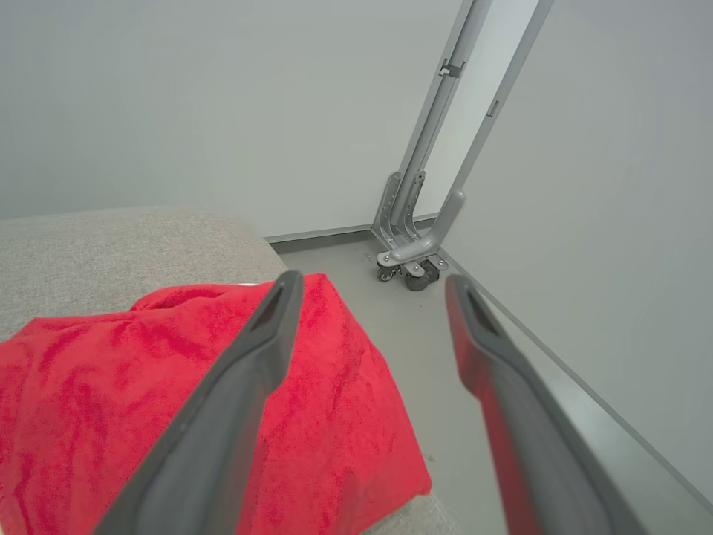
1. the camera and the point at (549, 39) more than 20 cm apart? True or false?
true
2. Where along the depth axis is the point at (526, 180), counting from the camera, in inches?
approx. 26 in
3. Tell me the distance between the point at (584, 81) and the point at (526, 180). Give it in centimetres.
approx. 18 cm
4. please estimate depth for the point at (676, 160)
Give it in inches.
approx. 18 in
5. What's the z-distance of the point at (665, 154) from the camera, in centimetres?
approx. 47 cm
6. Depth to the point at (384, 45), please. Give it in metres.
approx. 0.64 m
